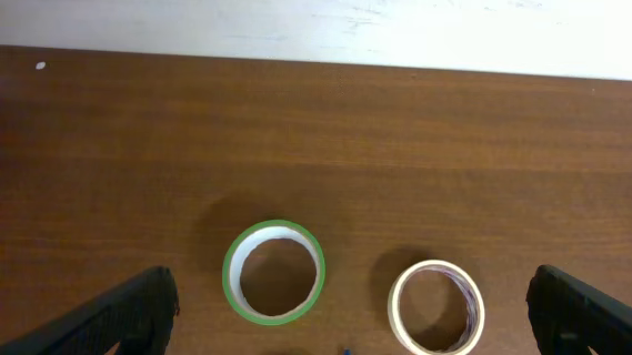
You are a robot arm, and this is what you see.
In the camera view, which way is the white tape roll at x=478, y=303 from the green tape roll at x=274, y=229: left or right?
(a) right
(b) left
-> a
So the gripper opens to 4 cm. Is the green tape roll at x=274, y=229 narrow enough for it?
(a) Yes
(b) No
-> b
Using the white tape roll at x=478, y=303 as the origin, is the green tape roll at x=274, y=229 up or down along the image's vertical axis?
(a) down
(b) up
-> b
